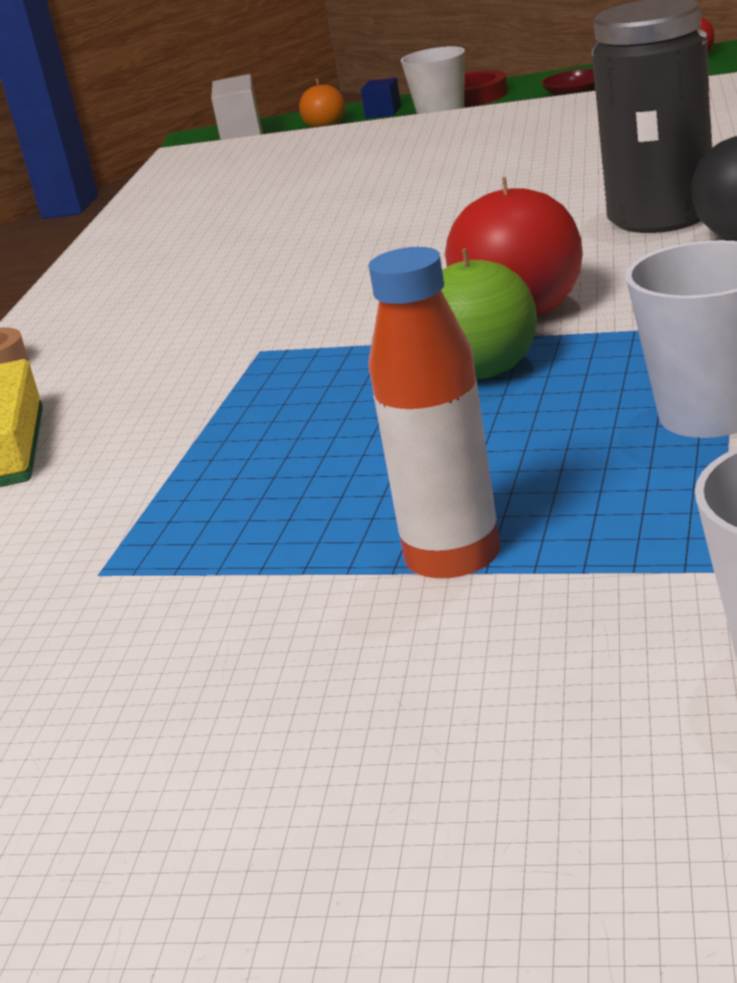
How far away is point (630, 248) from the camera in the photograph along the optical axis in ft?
3.13

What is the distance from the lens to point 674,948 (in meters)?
0.43

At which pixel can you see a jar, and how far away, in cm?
(652, 111), 92.4 cm

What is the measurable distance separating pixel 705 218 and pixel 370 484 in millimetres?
335

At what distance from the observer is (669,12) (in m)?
0.91

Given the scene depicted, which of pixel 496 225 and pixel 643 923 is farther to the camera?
pixel 496 225

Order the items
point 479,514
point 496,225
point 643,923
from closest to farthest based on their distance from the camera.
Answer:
point 643,923 < point 479,514 < point 496,225

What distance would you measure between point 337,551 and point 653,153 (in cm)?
41.7

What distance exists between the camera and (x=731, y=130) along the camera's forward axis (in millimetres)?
1144

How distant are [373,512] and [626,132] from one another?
0.38 meters

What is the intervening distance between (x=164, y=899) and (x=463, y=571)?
0.693ft

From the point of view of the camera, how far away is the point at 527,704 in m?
0.55

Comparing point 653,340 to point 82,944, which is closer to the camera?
point 82,944

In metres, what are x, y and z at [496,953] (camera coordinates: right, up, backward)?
(0.040, -0.144, -0.444)

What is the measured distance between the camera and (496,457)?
0.73 metres

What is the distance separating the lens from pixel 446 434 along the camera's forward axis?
60.2 cm

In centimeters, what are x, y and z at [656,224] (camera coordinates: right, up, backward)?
(19.5, 18.1, -96.1)

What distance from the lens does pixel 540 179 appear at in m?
1.11
